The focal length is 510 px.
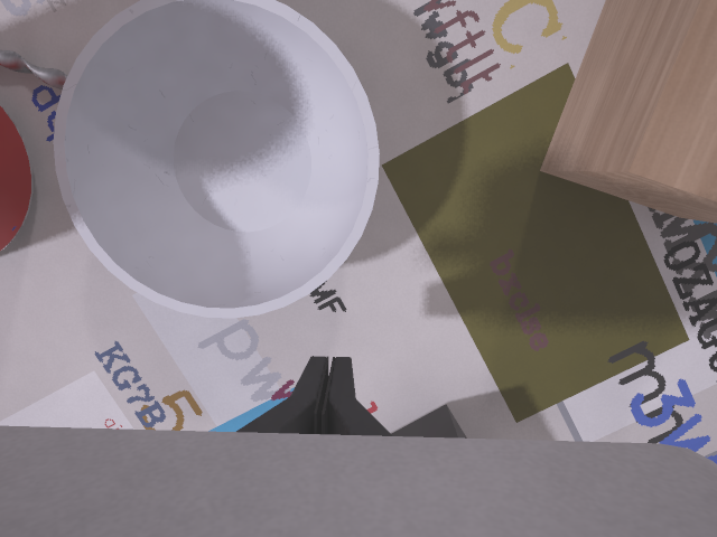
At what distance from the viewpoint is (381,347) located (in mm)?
184

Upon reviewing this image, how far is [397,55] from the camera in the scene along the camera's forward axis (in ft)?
0.539

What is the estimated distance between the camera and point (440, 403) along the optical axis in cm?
18.8

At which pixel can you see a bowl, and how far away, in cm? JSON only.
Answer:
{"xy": [216, 153], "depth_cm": 16.7}

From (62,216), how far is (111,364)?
0.055 meters

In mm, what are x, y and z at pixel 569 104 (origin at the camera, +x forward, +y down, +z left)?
(163, -53, -68)

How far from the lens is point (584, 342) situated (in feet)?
0.601

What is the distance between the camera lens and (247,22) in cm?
14.0

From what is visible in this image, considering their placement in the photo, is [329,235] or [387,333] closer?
[329,235]

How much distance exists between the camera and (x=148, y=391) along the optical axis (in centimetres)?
18.8

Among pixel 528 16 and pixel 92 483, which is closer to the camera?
pixel 92 483

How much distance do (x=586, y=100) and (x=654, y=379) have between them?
4.16 inches

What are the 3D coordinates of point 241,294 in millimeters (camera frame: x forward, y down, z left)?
(153, 8, 35)

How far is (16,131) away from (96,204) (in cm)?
4.6

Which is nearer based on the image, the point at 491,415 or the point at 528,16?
the point at 528,16

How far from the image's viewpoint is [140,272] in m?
0.148

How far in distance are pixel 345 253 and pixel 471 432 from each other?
9.3cm

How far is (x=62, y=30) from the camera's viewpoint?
0.537ft
